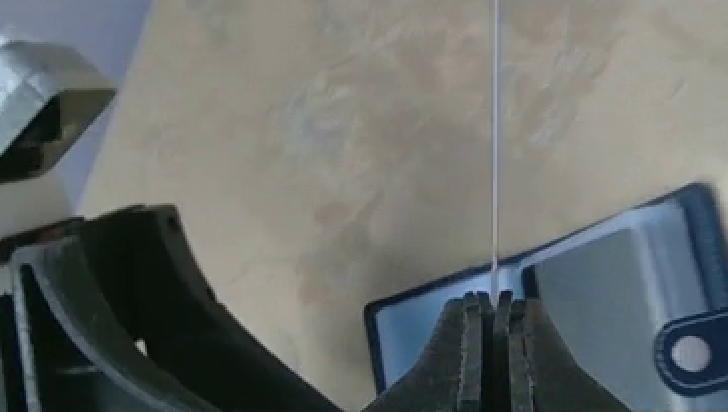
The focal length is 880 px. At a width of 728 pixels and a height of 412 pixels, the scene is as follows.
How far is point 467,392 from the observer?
0.096 meters

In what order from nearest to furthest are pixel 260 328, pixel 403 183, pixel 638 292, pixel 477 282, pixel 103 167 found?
pixel 638 292 → pixel 477 282 → pixel 403 183 → pixel 260 328 → pixel 103 167

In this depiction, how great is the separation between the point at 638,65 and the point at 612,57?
12 millimetres

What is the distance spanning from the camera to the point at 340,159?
0.430m

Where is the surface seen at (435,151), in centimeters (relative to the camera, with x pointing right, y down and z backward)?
(3.2, -2.4, -37.8)

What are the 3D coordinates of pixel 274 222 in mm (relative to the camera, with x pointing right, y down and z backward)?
(-44, 7, -467)

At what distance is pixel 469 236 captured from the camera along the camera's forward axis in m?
0.355

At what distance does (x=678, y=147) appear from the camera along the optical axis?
28.1 cm

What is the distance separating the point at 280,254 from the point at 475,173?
13.9 centimetres

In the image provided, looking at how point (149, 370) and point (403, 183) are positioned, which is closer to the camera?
point (149, 370)

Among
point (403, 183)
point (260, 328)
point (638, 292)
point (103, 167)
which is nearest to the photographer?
point (638, 292)

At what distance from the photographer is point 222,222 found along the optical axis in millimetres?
509

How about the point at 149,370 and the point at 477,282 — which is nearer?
the point at 149,370

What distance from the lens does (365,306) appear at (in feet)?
1.230

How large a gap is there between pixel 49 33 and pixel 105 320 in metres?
0.403

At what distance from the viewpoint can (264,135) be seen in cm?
48.7

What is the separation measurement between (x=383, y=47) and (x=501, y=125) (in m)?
0.093

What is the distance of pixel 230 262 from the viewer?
495 millimetres

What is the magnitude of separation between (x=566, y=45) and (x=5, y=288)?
206 millimetres

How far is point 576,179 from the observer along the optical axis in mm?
315

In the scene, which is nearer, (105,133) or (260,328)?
(260,328)

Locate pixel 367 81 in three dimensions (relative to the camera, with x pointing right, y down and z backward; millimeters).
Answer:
(3, -60, -421)

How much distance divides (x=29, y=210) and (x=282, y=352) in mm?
170
